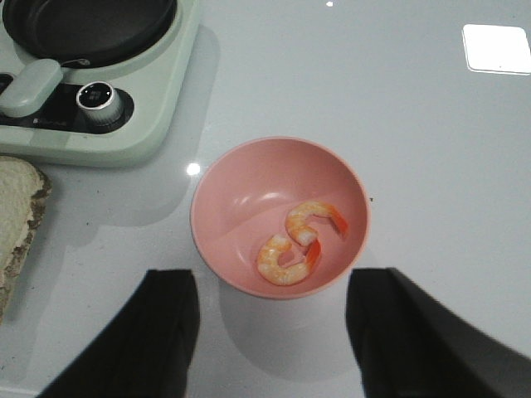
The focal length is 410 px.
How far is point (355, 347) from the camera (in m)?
0.105
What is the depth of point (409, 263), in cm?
34.4
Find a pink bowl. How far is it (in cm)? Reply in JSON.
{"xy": [247, 191], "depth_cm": 35.3}
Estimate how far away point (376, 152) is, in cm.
39.9
